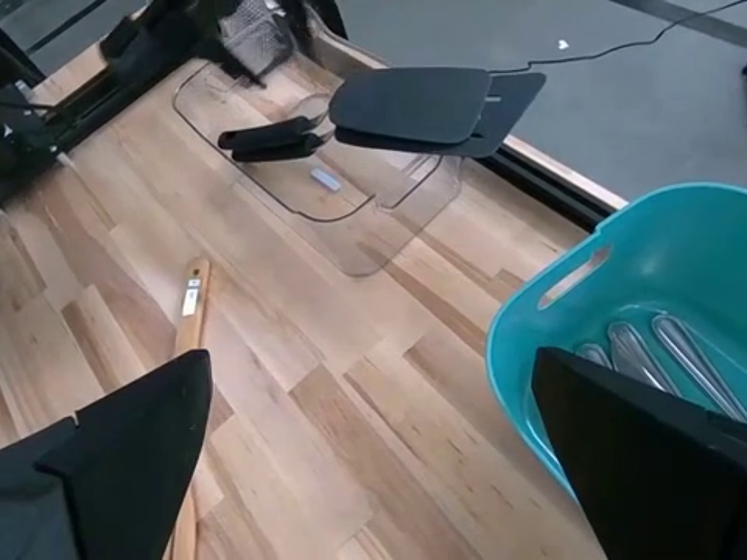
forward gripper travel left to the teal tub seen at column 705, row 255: 8 in
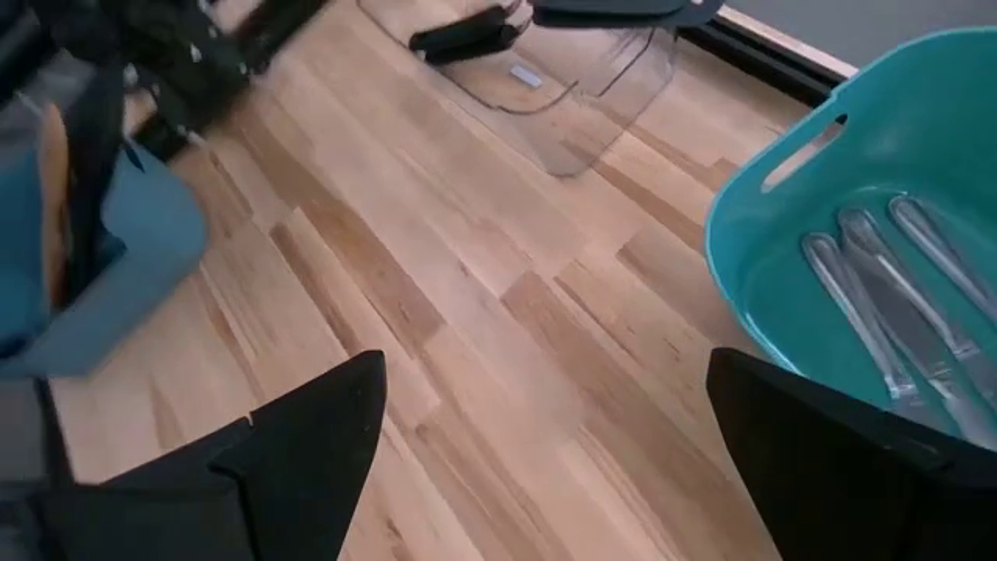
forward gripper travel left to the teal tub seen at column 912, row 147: 9 in
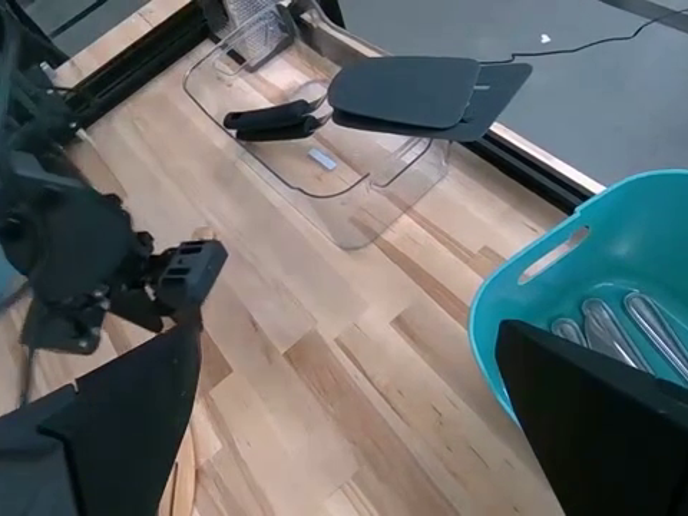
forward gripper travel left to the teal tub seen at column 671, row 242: 8 in
